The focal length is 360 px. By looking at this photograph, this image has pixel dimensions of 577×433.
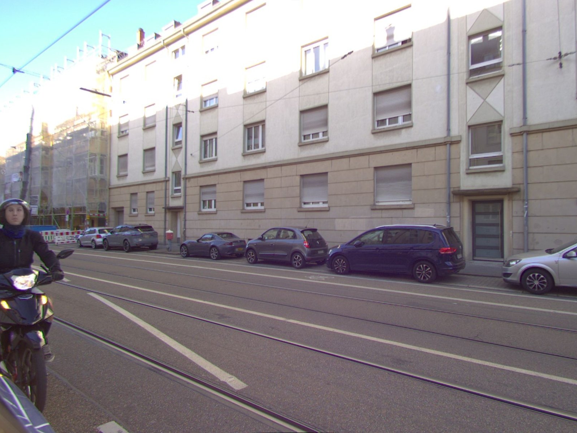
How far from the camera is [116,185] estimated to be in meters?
30.9

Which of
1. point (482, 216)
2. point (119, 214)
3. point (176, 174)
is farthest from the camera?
point (119, 214)

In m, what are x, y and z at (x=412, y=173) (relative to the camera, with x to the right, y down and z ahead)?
(5.06, -1.71, 14.51)

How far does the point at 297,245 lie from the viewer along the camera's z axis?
1339 cm

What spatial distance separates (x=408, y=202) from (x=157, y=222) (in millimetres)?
18784

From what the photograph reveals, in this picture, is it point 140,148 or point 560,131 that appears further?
point 140,148

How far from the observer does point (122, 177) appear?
98.8 feet

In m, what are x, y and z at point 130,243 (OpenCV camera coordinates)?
(-9.26, 1.51, 21.31)

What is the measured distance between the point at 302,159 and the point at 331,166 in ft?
5.79

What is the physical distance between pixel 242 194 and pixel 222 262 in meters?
5.77

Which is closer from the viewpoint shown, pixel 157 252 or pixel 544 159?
pixel 544 159

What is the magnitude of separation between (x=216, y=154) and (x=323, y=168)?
26.7 ft

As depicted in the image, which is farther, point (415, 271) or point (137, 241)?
point (137, 241)

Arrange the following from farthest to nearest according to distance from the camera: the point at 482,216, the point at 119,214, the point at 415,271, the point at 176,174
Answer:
1. the point at 119,214
2. the point at 176,174
3. the point at 482,216
4. the point at 415,271

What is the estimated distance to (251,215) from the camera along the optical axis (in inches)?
799

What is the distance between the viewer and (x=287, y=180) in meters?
18.7

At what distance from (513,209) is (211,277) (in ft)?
33.9

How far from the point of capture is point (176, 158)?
25.4m

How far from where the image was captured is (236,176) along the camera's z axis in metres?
21.3

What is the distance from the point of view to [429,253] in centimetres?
1011

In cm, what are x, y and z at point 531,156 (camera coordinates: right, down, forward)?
(817, -195, 1187)

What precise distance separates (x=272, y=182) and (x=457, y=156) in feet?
30.7

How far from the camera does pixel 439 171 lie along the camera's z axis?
45.2 feet
